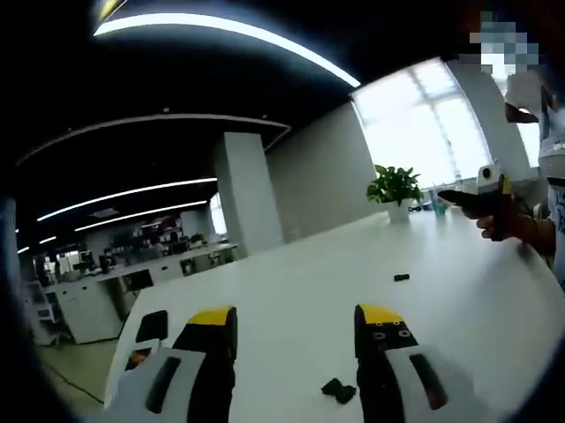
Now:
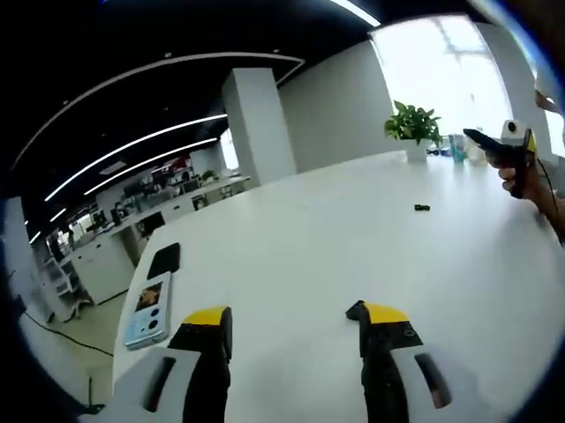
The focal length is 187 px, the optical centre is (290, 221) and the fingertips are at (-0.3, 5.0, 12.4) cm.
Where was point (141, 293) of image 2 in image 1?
[131, 353]
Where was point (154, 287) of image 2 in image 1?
[143, 351]
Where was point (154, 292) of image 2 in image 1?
[143, 355]
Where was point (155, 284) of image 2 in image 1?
[144, 348]
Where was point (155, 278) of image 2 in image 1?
[144, 343]
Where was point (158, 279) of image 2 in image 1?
[146, 345]
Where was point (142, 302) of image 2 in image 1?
[131, 362]
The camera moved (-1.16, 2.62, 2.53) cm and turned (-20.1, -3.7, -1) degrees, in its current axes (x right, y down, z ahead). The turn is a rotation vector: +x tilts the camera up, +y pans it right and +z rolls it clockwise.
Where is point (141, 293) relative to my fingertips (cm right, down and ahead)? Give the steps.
Match in image 1: (131, 353)
Lens distortion: too large to triangulate
Estimated depth ~ 21.1 cm
Right of the camera ~ -23.7 cm
Down from the camera ~ 11.4 cm
From the fingertips = (right, down, depth) - fingertips = (-23.7, 11.4, 21.1) - (-0.3, 5.0, 12.4) = (-23.4, 6.4, 8.7) cm
If I closed now, would that point be between the fingertips? no
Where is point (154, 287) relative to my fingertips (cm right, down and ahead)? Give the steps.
Match in image 1: (143, 351)
Lens distortion: too large to triangulate
Estimated depth ~ 22.1 cm
Right of the camera ~ -21.1 cm
Down from the camera ~ 10.3 cm
From the fingertips = (right, down, depth) - fingertips = (-21.1, 10.3, 22.1) - (-0.3, 5.0, 12.4) = (-20.8, 5.3, 9.7) cm
If I closed now, would that point be between the fingertips? no
